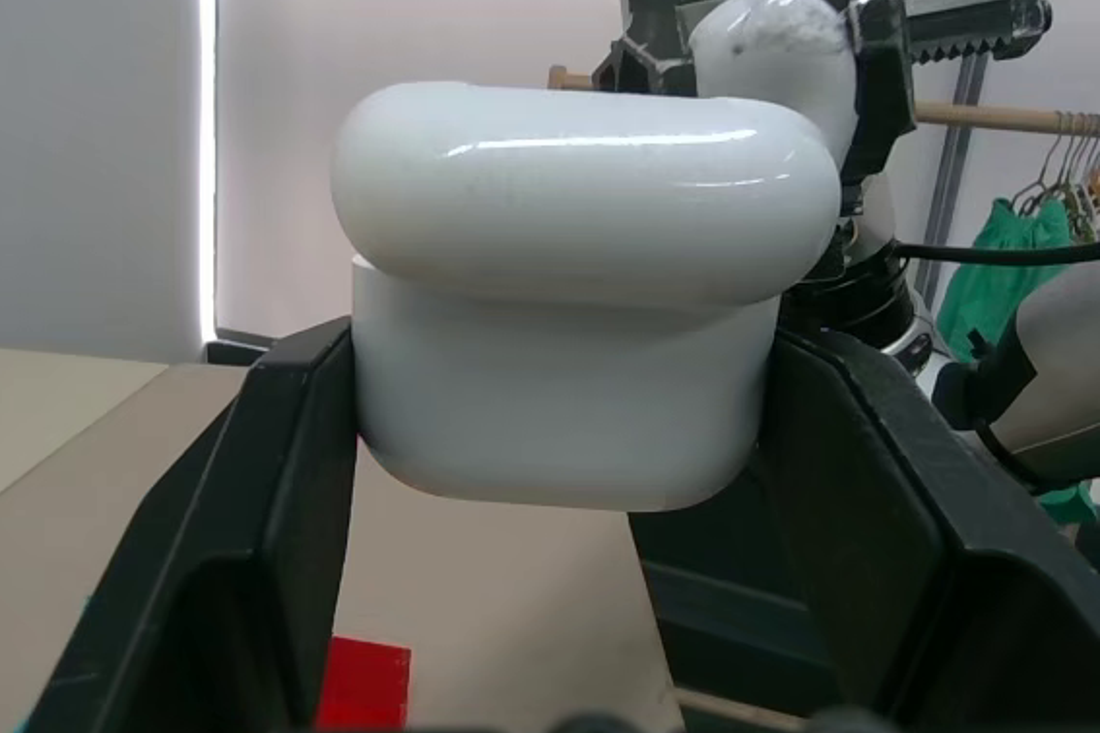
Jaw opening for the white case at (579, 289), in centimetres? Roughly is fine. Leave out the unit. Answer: 5
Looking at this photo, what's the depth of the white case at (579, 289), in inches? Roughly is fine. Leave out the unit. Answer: 3
